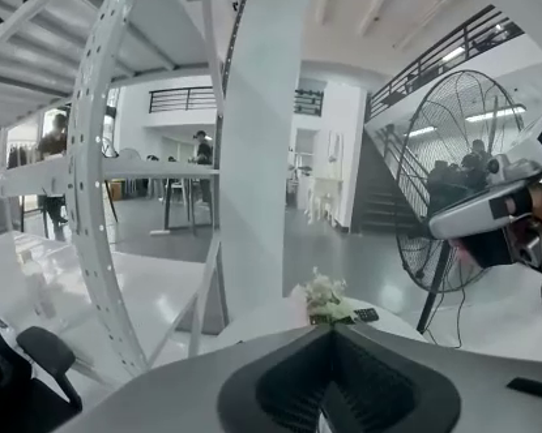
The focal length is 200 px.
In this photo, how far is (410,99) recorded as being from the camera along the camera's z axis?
2.871 m

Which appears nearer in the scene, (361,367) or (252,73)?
(361,367)

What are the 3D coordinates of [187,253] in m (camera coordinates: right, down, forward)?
(-0.855, 0.365, 2.019)

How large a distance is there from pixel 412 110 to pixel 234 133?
12.810 feet

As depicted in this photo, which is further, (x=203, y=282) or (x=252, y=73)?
(x=203, y=282)

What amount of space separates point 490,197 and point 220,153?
2.243ft

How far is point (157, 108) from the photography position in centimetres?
541.5

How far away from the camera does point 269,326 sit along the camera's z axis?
1.439 ft

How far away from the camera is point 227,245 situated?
0.705 m

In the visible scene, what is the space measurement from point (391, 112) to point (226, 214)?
14.484ft

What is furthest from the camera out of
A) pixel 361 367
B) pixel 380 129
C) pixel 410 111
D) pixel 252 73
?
pixel 380 129

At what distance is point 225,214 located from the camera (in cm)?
68.3

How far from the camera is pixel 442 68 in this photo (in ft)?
6.918

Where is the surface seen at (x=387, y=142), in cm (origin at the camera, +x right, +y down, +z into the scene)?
(240.1, -164.8, 360.3)

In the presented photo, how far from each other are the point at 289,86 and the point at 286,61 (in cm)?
9.1

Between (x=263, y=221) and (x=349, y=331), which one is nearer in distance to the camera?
(x=349, y=331)

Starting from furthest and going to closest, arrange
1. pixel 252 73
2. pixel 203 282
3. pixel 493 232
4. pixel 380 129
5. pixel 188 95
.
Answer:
pixel 188 95, pixel 380 129, pixel 203 282, pixel 252 73, pixel 493 232

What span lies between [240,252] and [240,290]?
0.156 metres

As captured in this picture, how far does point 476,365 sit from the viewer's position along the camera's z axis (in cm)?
3.2

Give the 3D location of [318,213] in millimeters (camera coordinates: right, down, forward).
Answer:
(774, -58, 3239)

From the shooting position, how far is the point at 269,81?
23.13 inches

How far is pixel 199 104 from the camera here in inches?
212.42

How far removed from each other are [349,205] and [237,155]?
7.352ft
